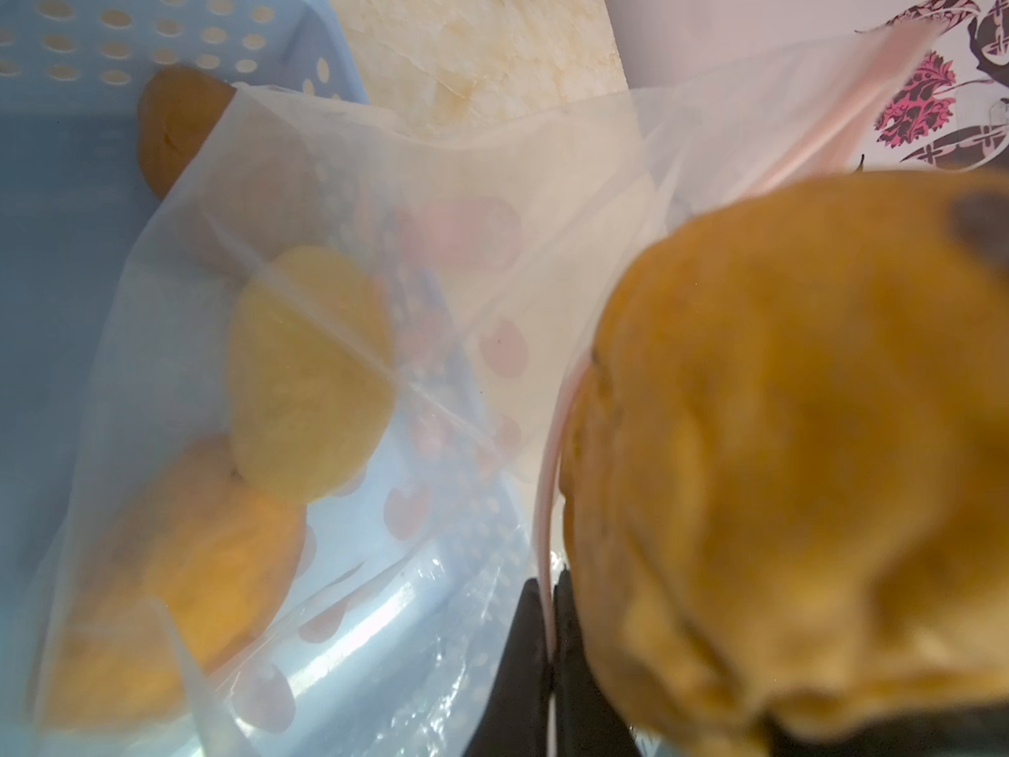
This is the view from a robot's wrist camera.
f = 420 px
Q: Compute the real length of the darker potato. I need it in centimetres. Digits only.
A: 4.6
Q: What width must the gripper clear to close on the darker potato (centimetres)? Digits only.
A: 2.7
Q: Depth reading at the darker potato (centimetres)? Digits only.
A: 15.9
